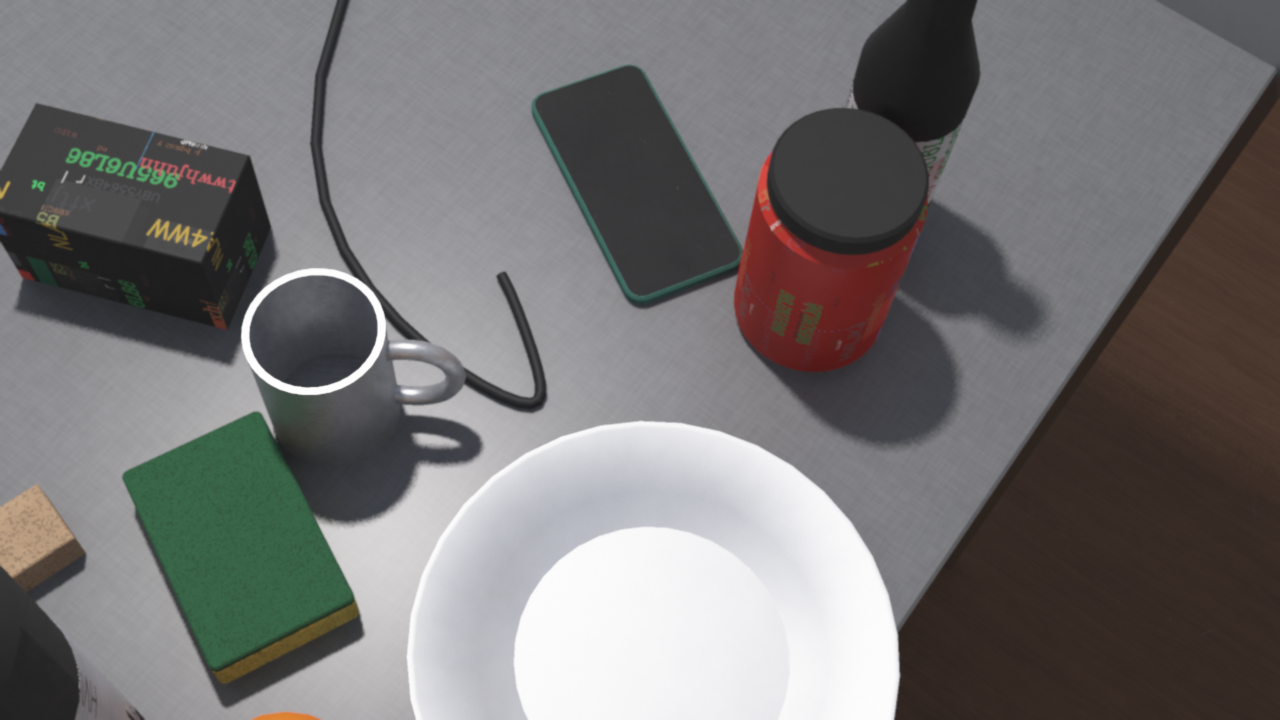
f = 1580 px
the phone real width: 7.3 cm.
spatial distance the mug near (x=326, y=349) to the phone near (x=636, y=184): 19.8 cm.
